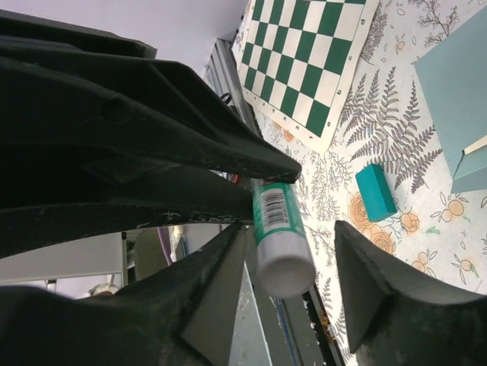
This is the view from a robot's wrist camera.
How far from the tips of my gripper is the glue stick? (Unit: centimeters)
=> 4.5
